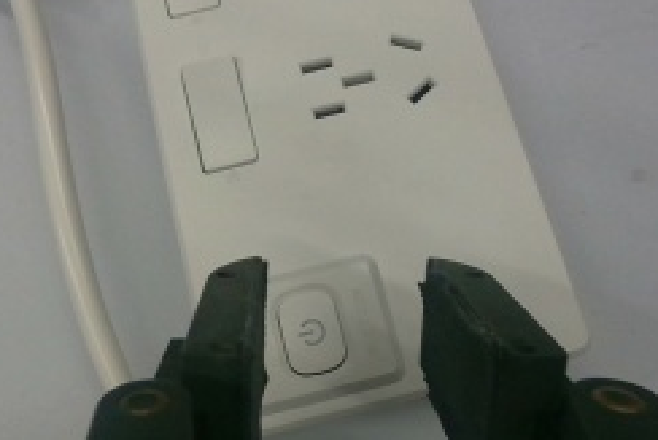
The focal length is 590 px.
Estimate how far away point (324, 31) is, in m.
0.14
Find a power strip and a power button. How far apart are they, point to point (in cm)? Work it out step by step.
Power strip: at (346, 163), depth ≈ 13.7 cm
Power button: at (308, 309), depth ≈ 12.9 cm
Gap in the image plane ≈ 3.5 cm
Depth gap = 13.7 - 12.9 = 0.8 cm
Straight-line distance = sqrt(gap in the image plane^2 + depth gap^2) = sqrt(3.5^2 + 0.8^2) = 3.6 cm
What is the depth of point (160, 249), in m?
0.16
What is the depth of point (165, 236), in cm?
16.1
